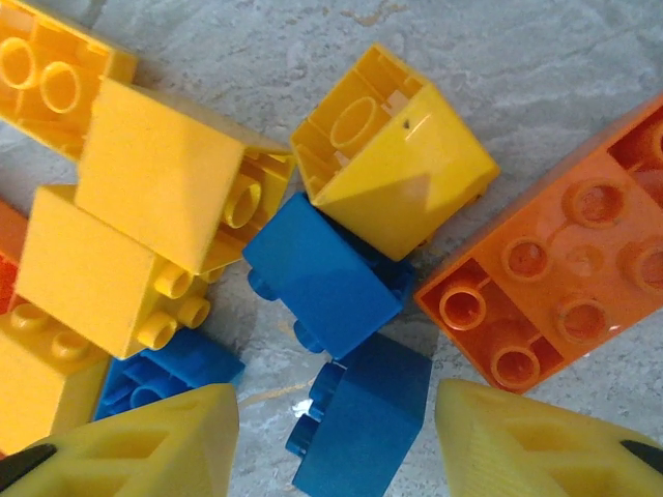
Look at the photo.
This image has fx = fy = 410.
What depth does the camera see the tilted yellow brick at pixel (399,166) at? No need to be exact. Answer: Approximately 79 millimetres
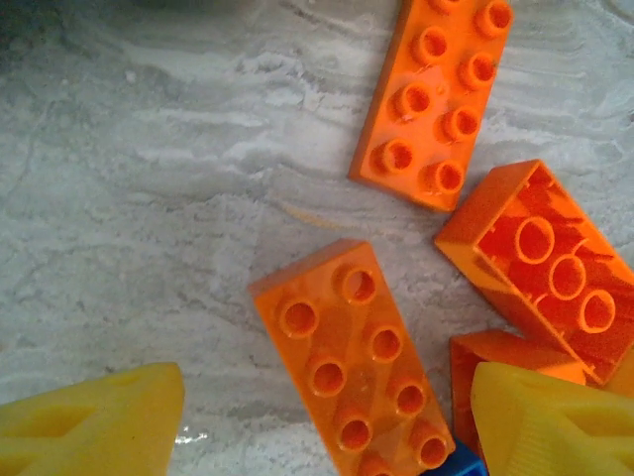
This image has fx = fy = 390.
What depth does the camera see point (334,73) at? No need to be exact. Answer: Approximately 111 millimetres
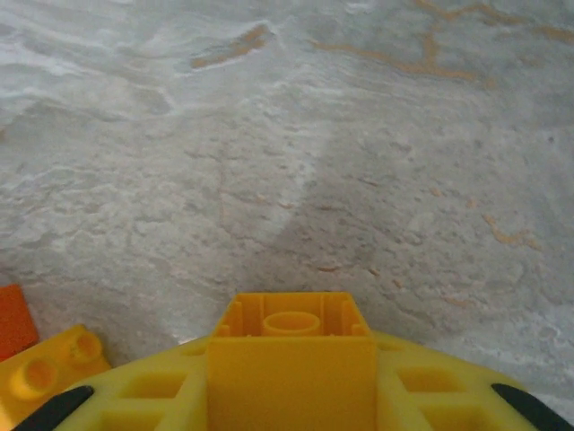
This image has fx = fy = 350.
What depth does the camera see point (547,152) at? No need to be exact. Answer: Approximately 88 millimetres
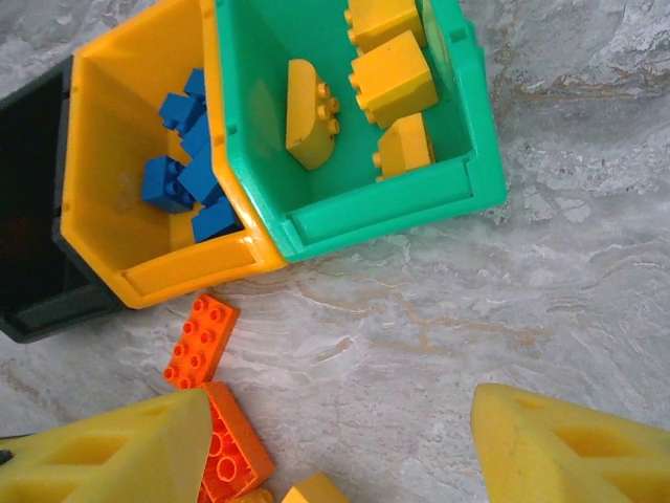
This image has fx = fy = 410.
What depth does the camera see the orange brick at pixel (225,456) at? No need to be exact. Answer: Approximately 229 millimetres
